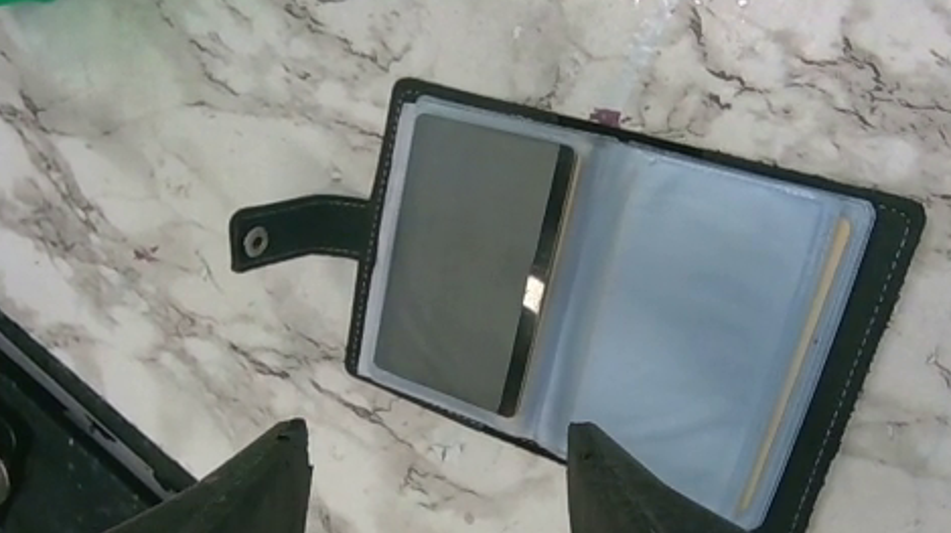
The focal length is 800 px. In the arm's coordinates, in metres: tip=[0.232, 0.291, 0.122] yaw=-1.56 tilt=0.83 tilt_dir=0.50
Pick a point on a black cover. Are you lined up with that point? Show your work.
Black cover: at (295, 223)
Going straight down, the gripper lands at: (598, 352)
Offset right in the picture ≈ -0.097 m
Offset up in the picture ≈ 0.039 m
Picture right, in the arm's axes = (cos(yaw), sin(yaw)) = (cos(-1.56), sin(-1.56)) = (0.011, -1.000)
Picture up, in the arm's axes = (-sin(yaw), cos(yaw)) = (1.000, 0.011)
Move = offset right * picture right + offset up * picture up = -0.097 * (0.011, -1.000) + 0.039 * (1.000, 0.011) = (0.038, 0.097) m
Target = tip + move = (0.232, 0.291) + (0.038, 0.097) = (0.270, 0.388) m
Distance to move = sqrt(0.038^2 + 0.097^2) = 0.104 m
Lined up (within 0.02 m)? 0.104 >= 0.02, so no
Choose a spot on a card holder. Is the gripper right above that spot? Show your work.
Card holder: at (562, 270)
Going straight down, the gripper lands at: (598, 352)
Offset right in the picture ≈ -0.011 m
Offset up in the picture ≈ 0.024 m
Picture right, in the arm's axes = (cos(yaw), sin(yaw)) = (cos(-1.56), sin(-1.56)) = (0.011, -1.000)
Picture up, in the arm's axes = (-sin(yaw), cos(yaw)) = (1.000, 0.011)
Move = offset right * picture right + offset up * picture up = -0.011 * (0.011, -1.000) + 0.024 * (1.000, 0.011) = (0.024, 0.011) m
Target = tip + move = (0.232, 0.291) + (0.024, 0.011) = (0.256, 0.302) m
Distance to move = sqrt(0.024^2 + 0.011^2) = 0.026 m
Lined up (within 0.02 m)? 0.026 >= 0.02, so no
